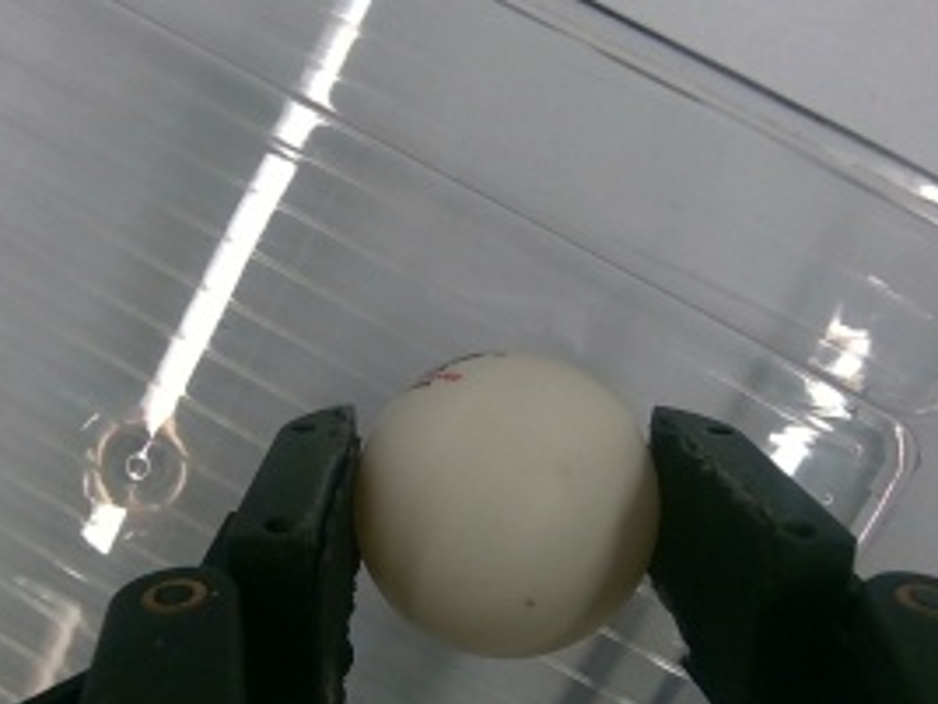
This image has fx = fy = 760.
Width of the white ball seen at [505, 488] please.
~3.5 centimetres
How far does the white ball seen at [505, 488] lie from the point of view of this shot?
~8.0 centimetres
